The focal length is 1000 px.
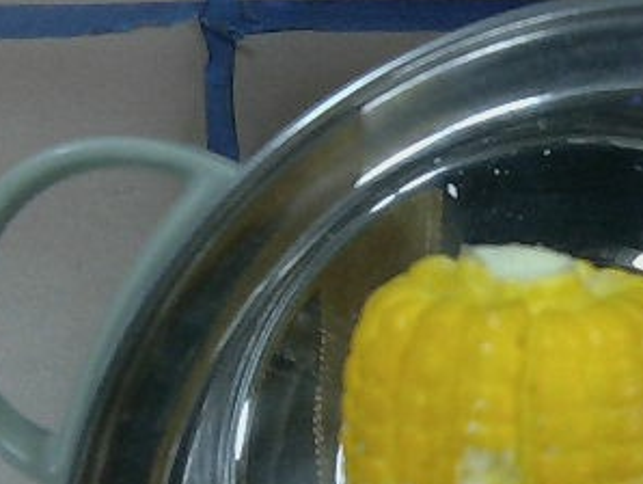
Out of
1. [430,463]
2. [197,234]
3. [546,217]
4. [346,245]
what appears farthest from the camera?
[546,217]

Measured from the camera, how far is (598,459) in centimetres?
12.1

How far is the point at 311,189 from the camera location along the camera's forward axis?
17.5 centimetres

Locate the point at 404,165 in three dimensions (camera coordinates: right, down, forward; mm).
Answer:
(15, -14, 184)

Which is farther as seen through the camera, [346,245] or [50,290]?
[50,290]

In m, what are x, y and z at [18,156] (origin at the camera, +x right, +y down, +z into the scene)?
(-0.086, -0.024, 0.303)

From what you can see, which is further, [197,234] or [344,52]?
[344,52]

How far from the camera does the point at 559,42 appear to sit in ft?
0.55

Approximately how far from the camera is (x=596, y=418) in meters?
0.12

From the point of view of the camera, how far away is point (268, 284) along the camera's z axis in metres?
0.19

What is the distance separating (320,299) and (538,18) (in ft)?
0.28

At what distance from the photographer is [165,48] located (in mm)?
299

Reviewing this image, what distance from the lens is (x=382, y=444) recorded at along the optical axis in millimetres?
130

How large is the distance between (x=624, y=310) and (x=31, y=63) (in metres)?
0.22

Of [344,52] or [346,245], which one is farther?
[344,52]

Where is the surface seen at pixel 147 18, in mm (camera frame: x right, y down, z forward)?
(-48, -63, 297)

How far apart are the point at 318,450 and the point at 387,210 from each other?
0.08 metres

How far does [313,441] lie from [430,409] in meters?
0.13

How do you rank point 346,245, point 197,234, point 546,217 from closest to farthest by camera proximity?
point 197,234 → point 346,245 → point 546,217

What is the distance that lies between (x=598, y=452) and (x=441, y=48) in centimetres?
7.8

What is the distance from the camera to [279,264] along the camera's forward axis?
187 mm

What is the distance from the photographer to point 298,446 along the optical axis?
25.5 cm

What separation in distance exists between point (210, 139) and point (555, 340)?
0.19 metres
